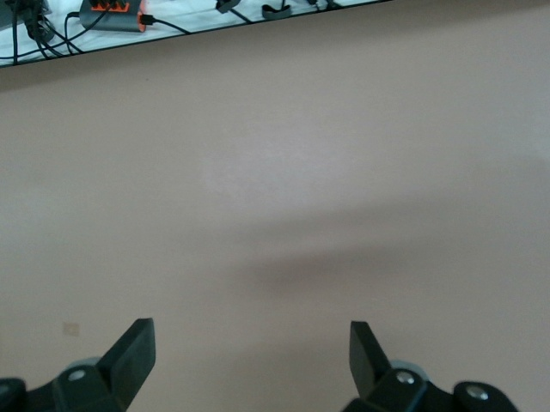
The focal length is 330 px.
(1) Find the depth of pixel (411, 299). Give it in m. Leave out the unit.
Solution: 0.55
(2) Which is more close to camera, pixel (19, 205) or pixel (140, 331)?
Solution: pixel (140, 331)
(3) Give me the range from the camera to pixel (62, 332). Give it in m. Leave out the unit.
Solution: 0.58
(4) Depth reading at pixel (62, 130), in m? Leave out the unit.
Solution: 0.56
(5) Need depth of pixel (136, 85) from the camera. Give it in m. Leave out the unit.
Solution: 0.55
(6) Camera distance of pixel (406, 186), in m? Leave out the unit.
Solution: 0.54
